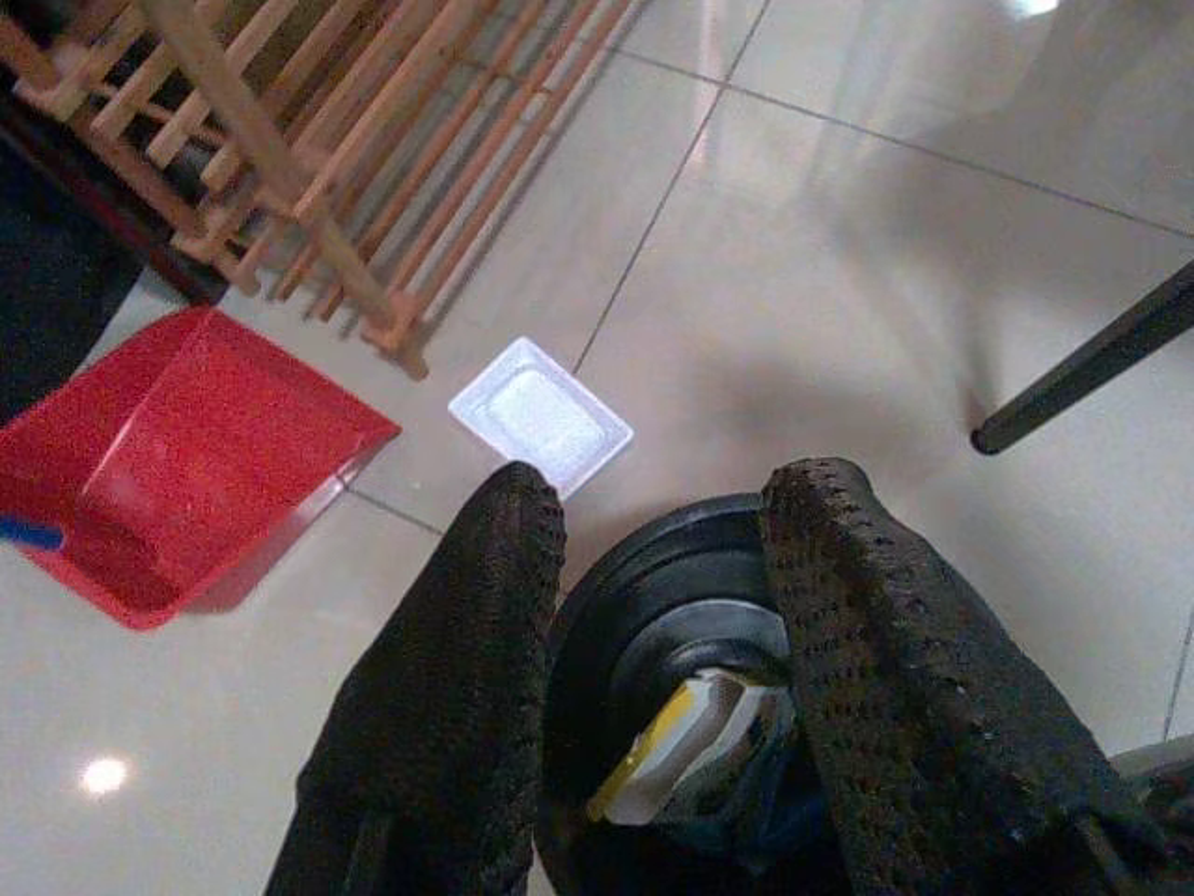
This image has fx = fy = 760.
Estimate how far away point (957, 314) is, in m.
0.693
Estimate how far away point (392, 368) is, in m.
0.711
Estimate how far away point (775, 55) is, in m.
0.793
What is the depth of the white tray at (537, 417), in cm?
72.1
